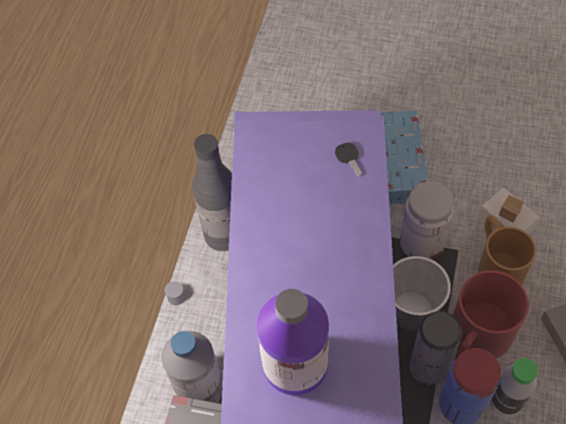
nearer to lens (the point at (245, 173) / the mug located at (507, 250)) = point at (245, 173)
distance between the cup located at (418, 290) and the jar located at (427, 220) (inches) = 4.6
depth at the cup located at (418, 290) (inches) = 47.2
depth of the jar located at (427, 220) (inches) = 44.8
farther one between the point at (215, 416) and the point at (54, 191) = point at (54, 191)
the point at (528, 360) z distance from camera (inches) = 40.2
